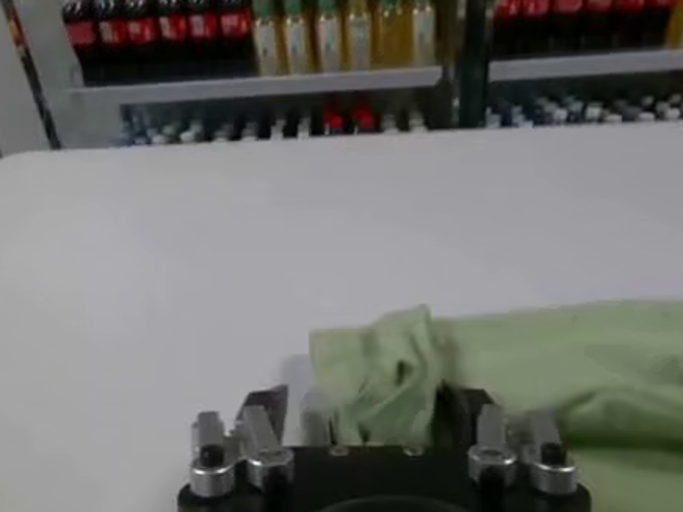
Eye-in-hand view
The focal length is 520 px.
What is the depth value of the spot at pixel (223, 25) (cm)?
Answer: 118.7
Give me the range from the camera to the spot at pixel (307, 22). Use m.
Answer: 1.197
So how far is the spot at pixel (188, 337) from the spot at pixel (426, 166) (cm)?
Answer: 29.6
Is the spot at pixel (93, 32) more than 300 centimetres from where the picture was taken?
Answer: No.
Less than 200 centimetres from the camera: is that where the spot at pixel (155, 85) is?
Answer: Yes.
